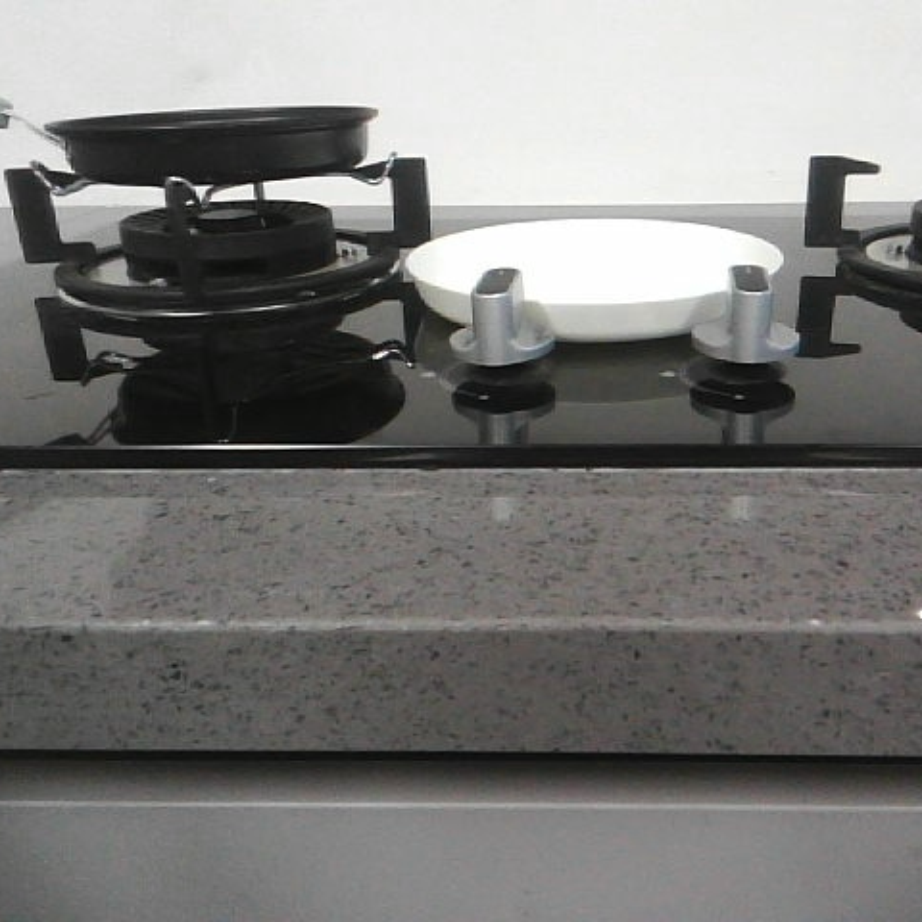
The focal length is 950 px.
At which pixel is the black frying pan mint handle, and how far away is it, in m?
(202, 141), 0.438 m
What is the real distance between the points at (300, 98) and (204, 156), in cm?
35.8
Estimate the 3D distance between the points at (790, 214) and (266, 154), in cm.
46.0
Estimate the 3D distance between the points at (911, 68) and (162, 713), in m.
0.722
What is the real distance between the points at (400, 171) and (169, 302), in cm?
14.6
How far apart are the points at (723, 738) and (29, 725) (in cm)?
17.9
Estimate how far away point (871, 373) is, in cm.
83.2
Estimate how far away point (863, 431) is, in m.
0.853
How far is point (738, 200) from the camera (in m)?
0.779
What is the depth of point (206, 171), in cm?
44.6
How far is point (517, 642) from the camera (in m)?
0.235
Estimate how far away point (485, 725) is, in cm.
24.4
